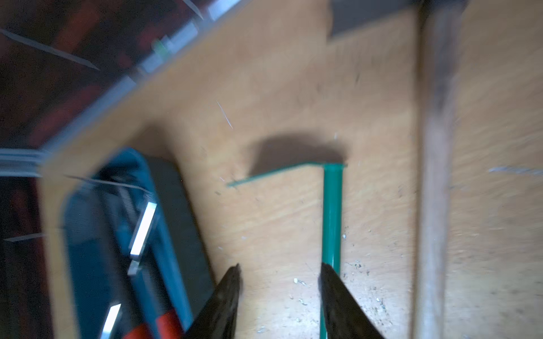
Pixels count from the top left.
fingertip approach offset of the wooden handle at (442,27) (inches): 6
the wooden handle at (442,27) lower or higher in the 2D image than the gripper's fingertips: higher
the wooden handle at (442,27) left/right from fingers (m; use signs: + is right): 0.16
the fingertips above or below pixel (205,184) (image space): below
